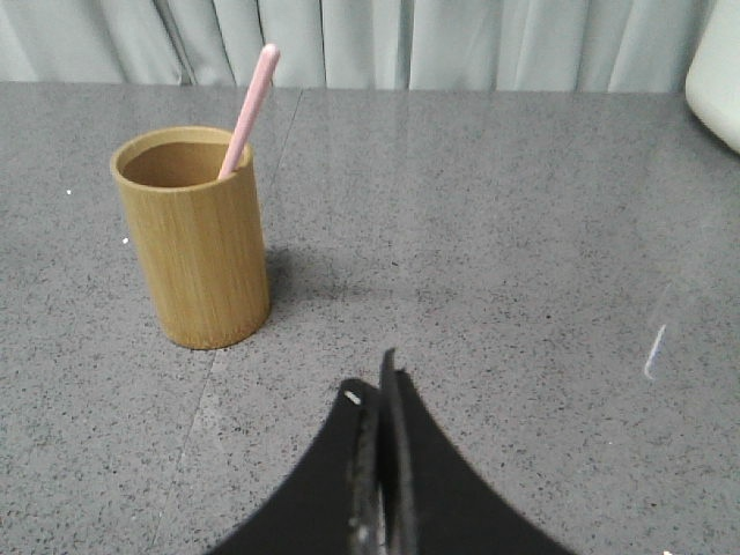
Input: Sorting detections by x descending, would the cup come before or after an object sitting exactly at the image centre?
Output: After
Input: To tow the cup toward the nearer side edge of the picture, do you pull it right?
Output: No
